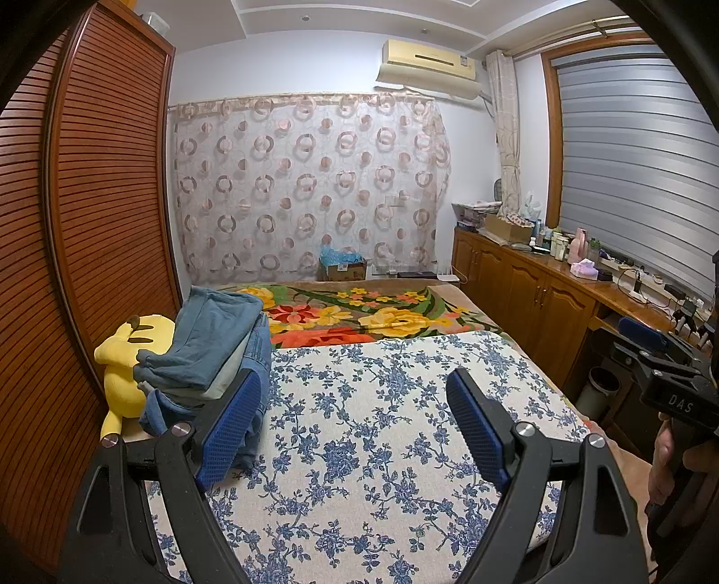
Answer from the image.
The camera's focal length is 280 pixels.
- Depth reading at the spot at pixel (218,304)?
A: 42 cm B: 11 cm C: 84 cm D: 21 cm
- A
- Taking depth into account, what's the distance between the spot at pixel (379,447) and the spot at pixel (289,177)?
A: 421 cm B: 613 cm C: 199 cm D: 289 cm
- C
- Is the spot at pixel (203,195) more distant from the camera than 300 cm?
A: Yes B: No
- B
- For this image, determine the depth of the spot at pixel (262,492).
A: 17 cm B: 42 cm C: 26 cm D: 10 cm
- C
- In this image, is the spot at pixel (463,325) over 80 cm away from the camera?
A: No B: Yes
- B
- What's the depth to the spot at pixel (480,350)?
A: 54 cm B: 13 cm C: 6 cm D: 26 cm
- A
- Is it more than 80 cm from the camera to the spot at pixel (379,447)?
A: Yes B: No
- B
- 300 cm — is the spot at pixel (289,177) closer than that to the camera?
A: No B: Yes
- B
